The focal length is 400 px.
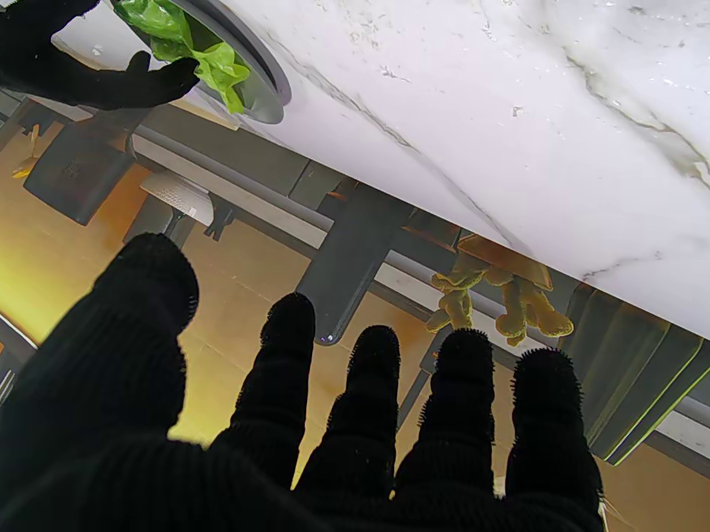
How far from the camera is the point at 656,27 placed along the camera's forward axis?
0.151 metres

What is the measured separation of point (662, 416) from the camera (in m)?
0.401

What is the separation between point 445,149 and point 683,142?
0.161 meters

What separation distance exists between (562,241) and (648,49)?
8.79 inches

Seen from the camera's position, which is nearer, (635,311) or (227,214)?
(635,311)

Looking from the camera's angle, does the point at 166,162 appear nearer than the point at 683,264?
No

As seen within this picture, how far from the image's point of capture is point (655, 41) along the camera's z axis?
0.156 meters

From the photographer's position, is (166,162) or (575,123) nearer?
(575,123)

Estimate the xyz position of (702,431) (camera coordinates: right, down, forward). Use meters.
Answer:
(0.336, 0.159, 0.390)

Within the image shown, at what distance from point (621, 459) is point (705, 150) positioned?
0.346m

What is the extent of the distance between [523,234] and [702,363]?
0.708 feet

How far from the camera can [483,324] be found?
47.8 centimetres

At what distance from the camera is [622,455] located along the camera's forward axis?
0.405 m

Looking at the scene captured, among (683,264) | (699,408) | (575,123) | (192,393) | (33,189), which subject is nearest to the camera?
(575,123)

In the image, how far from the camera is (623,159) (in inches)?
8.83

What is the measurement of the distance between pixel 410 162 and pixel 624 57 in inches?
9.00

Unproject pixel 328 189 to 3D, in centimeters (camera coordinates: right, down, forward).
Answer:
(-3.8, -10.7, 56.9)

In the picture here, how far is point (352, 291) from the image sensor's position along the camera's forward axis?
52.6 cm

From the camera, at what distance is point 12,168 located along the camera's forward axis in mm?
746

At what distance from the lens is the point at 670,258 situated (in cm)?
29.0

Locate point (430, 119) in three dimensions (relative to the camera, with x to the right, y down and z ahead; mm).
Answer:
(54, -106, 297)

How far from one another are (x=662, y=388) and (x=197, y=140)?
692 mm

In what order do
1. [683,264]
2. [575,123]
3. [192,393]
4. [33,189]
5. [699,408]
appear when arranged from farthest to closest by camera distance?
[33,189]
[192,393]
[699,408]
[683,264]
[575,123]
